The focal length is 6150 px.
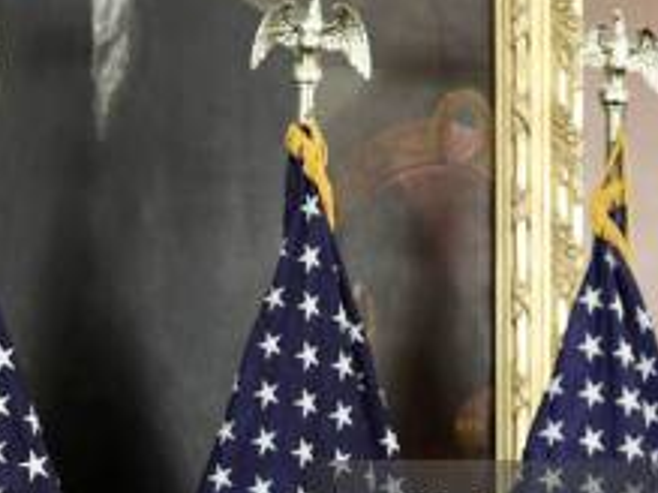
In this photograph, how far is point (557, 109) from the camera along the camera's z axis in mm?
16472

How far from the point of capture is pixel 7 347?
1510 centimetres

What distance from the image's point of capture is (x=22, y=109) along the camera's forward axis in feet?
52.5

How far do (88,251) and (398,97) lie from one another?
98 centimetres

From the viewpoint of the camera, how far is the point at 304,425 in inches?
606

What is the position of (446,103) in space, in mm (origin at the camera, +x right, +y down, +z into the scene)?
(313, -381, 16447)

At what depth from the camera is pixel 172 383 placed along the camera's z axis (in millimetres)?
16163

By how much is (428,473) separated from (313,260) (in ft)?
2.71

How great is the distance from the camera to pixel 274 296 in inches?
609

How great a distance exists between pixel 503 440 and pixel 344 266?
756mm

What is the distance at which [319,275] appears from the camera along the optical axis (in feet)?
50.9

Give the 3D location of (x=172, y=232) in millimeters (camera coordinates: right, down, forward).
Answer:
(-411, -36, 16154)

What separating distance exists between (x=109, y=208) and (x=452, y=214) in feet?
3.22

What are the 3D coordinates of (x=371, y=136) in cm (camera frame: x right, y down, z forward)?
(11, -29, 1636)

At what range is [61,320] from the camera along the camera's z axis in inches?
631

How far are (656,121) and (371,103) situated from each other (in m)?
0.87

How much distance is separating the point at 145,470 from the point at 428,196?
1.09 metres

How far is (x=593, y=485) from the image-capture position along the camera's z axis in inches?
619
